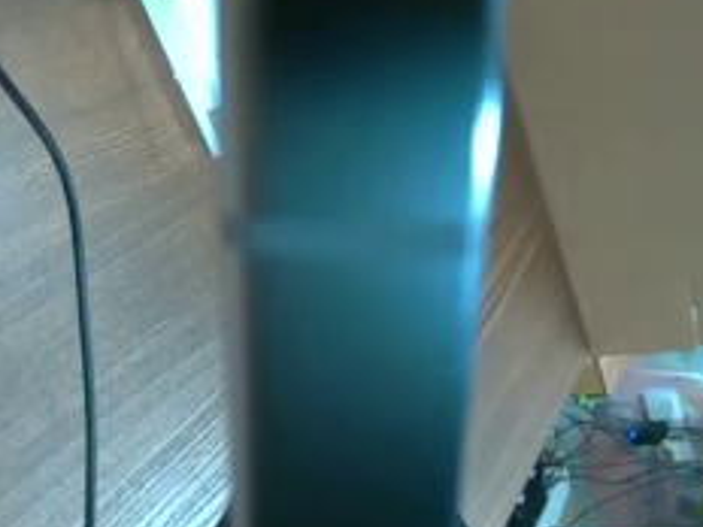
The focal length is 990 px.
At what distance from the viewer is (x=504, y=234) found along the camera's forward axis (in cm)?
87.6

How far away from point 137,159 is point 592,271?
58.5 cm

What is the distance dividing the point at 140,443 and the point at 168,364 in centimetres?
4.4

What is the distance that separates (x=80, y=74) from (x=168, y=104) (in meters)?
0.061

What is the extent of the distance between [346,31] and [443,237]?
0.011 m

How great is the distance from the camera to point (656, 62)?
855 millimetres

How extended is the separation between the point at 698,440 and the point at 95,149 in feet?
7.901

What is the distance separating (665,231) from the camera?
3.031 feet

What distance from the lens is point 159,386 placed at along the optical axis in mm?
509

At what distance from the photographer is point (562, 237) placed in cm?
97.6

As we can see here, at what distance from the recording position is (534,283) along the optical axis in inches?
36.03

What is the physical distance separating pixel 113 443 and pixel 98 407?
0.065ft

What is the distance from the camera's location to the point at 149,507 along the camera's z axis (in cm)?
49.8

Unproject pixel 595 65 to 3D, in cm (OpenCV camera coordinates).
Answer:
(22.0, -18.0, 88.0)

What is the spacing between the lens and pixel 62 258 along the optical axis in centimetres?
46.6

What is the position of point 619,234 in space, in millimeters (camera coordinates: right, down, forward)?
(256, -29, 946)

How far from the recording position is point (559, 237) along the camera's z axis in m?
0.976

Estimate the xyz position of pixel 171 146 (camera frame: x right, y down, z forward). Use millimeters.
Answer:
(-99, -64, 535)
